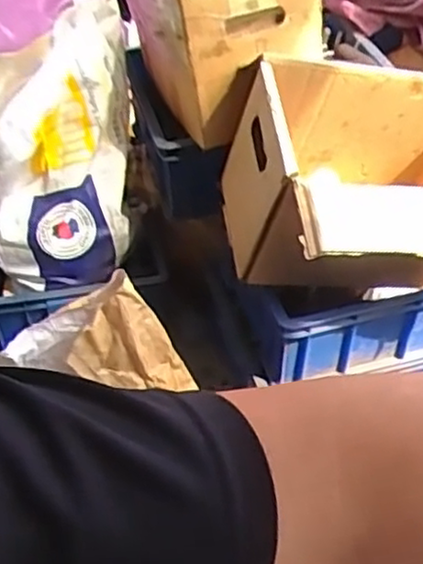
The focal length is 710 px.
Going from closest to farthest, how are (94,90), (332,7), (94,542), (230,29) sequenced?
(94,542), (230,29), (94,90), (332,7)

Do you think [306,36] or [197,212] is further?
[197,212]

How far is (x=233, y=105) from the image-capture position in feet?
3.127

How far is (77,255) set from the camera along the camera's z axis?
1.077m

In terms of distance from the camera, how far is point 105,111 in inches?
40.56

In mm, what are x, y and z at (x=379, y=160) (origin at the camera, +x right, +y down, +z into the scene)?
(232, -168, 997)

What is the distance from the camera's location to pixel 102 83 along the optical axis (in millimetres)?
1021

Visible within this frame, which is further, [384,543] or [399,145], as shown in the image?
[399,145]

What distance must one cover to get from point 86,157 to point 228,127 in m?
0.219

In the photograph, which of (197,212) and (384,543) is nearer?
(384,543)

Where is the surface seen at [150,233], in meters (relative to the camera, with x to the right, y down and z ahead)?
(-0.096, -0.076, 1.146)

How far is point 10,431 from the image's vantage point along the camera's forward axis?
0.235 metres

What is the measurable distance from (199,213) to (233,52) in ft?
0.813

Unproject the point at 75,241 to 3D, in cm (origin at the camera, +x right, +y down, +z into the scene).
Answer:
(-20.1, -5.9, 107.0)

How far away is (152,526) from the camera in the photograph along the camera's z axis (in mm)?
234

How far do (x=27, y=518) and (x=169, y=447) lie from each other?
5.3 cm

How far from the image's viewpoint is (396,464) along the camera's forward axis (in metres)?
0.242

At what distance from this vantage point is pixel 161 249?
1136mm

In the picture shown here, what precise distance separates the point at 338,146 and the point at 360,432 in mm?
783

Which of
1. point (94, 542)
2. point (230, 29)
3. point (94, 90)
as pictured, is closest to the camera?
point (94, 542)

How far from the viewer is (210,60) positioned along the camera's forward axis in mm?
925

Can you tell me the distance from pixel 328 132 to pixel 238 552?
0.785 m

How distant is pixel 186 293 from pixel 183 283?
0.017 m
